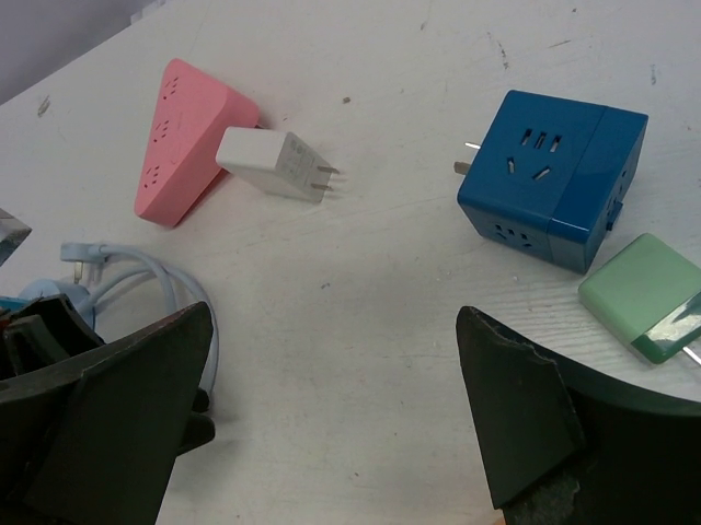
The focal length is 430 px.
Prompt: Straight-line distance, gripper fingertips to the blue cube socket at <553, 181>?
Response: Estimated at 10.8 cm.

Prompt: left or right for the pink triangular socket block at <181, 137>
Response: Going by the photo, left.

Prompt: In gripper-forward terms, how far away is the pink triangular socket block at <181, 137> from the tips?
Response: 20.9 cm from the fingertips.

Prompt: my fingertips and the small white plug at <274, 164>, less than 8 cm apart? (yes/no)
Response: No

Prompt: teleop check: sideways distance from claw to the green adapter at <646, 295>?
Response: 13.1 cm right.

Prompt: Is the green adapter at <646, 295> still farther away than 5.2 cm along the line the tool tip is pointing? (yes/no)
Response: No

